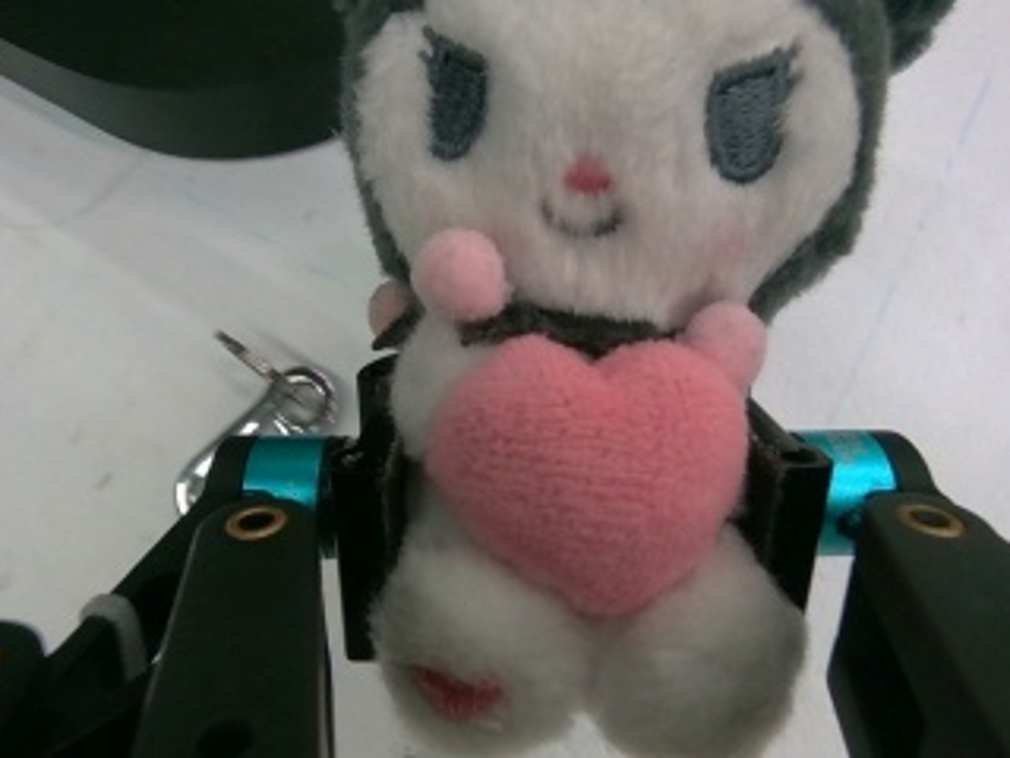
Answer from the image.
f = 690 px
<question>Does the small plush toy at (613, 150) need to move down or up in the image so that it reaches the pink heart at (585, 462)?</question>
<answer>down</answer>
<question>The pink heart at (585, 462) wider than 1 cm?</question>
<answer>yep</answer>
